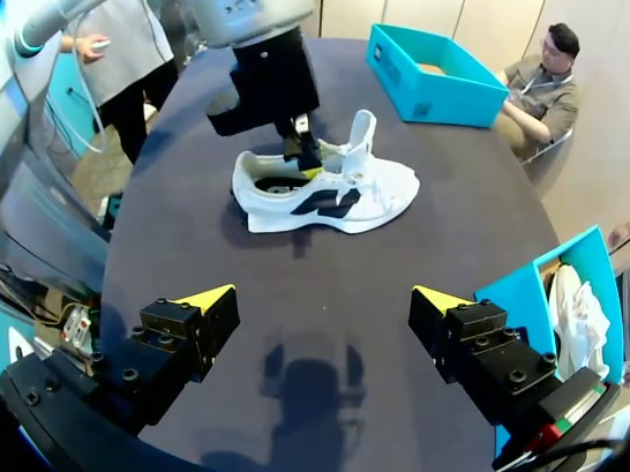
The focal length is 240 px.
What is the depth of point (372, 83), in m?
0.634
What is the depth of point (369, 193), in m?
0.355
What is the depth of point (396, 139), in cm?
50.4
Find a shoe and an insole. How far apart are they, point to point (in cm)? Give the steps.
Shoe: at (358, 192), depth ≈ 34.5 cm
Insole: at (268, 184), depth ≈ 36.6 cm
Difference in the image plane ≈ 13.5 cm
Depth difference = 36.6 - 34.5 = 2.1 cm
Total distance = √(difference in the image plane² + depth difference²) = √(13.5² + 2.1²) = 13.7 cm
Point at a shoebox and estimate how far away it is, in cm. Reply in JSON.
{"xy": [435, 82], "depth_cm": 44.4}
